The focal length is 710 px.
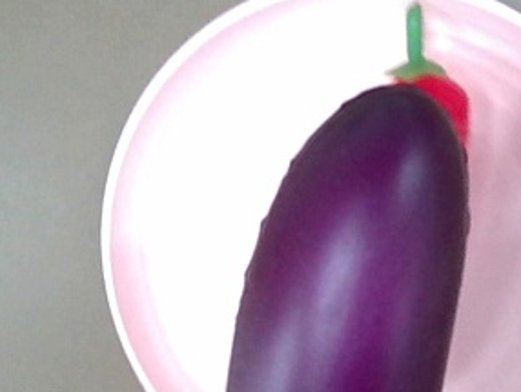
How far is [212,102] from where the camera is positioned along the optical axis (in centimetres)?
24.4

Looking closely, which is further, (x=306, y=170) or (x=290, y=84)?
(x=290, y=84)

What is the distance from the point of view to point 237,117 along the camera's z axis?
246 millimetres

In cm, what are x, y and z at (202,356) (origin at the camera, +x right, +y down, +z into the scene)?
(-2.1, 6.1, 26.8)

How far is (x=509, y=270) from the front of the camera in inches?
8.99

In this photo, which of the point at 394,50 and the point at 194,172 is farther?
the point at 194,172

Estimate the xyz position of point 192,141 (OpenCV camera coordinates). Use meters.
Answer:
(-0.022, -0.018, 0.249)

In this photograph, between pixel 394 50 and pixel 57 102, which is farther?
pixel 57 102

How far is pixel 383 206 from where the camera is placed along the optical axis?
10.1cm

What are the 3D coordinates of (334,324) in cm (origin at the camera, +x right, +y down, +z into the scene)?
(1.1, 1.9, 10.1)

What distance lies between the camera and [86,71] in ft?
0.903

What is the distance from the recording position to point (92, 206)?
0.286 metres

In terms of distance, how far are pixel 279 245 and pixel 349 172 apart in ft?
0.051

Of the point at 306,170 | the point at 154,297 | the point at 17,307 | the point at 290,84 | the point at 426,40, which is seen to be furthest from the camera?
the point at 17,307

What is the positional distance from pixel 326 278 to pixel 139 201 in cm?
16.2

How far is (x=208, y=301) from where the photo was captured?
0.266 m

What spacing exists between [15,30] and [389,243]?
22.0 cm

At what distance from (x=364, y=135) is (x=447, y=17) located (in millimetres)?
118

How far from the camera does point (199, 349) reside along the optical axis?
0.877 ft

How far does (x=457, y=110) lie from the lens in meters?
0.216

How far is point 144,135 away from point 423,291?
159mm

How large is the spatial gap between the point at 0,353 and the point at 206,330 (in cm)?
10.5

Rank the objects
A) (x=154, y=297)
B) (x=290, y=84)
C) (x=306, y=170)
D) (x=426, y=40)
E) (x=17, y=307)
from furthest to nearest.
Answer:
(x=17, y=307)
(x=154, y=297)
(x=290, y=84)
(x=426, y=40)
(x=306, y=170)
